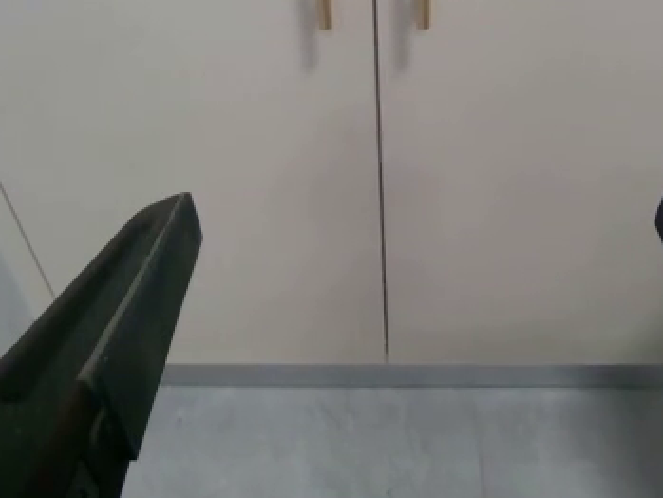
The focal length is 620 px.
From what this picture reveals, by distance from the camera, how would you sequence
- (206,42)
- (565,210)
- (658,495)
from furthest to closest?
1. (658,495)
2. (565,210)
3. (206,42)

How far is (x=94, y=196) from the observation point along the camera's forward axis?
0.66 metres

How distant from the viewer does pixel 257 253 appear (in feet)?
2.27

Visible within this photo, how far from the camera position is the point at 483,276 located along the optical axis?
0.69 meters

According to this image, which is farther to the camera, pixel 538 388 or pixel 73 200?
pixel 538 388

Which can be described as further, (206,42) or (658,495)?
(658,495)

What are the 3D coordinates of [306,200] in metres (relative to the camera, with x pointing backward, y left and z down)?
(-0.640, 0.024, -0.049)

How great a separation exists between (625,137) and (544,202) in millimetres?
100

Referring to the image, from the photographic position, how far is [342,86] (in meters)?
0.56

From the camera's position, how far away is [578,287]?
68.4 cm

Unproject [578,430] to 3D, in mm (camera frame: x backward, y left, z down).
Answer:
(-804, -330, 244)

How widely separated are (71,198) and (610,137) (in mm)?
544

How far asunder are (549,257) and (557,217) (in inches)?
2.12

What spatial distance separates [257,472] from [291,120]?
471 millimetres

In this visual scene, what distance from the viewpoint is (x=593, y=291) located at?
27.00 inches

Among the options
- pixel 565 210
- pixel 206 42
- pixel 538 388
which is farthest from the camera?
pixel 538 388

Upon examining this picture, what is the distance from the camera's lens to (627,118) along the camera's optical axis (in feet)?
1.81

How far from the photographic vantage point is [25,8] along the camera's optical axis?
0.54m

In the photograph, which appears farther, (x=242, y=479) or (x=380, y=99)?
(x=242, y=479)

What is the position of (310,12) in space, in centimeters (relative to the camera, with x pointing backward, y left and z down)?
(-52.1, 1.7, -19.9)

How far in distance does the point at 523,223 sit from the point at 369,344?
0.25m

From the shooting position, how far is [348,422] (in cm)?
85.1

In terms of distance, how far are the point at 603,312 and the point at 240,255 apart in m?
0.42
